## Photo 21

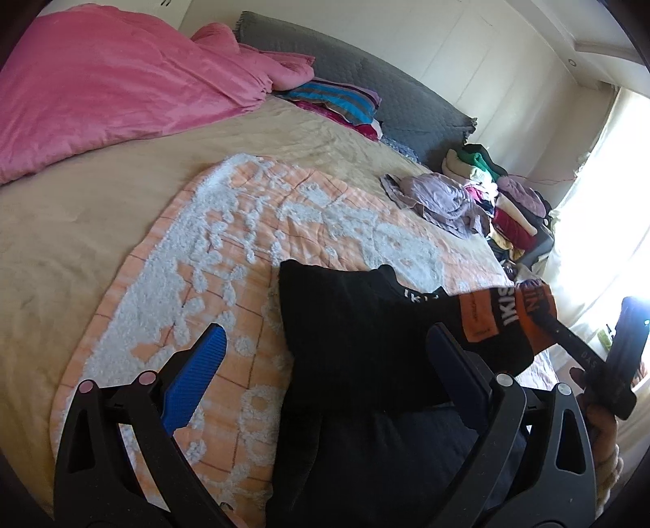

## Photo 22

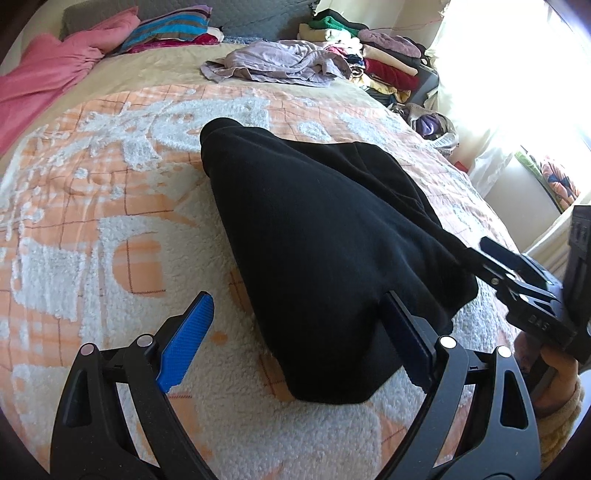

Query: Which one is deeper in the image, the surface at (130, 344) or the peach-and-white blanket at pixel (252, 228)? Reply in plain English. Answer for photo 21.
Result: Between the peach-and-white blanket at pixel (252, 228) and the surface at (130, 344), the more distant from the lens is the peach-and-white blanket at pixel (252, 228).
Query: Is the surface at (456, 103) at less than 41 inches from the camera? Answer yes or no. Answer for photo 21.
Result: no
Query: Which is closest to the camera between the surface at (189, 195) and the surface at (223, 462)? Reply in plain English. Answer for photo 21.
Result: Between the surface at (189, 195) and the surface at (223, 462), the one closer to the camera is the surface at (223, 462).
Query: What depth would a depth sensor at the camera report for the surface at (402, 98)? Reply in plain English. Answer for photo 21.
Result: The estimated depth of the surface at (402, 98) from the camera is 63.3 inches.
